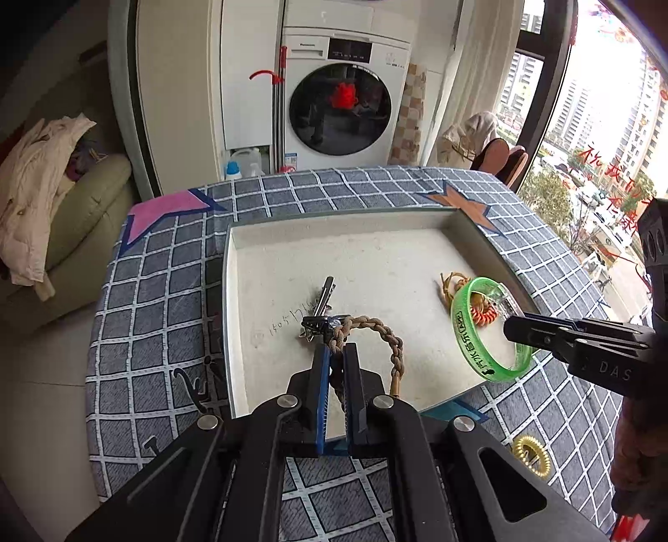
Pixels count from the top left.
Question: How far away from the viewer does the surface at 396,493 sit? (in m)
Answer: 0.043 meters.

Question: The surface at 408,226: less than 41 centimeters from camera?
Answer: Yes.

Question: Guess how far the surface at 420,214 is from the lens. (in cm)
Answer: 30.5 centimeters.

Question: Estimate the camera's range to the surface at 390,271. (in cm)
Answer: 26.6 centimeters.

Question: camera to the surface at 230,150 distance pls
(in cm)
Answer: 107.8 centimeters.

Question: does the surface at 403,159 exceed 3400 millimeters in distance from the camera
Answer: No.

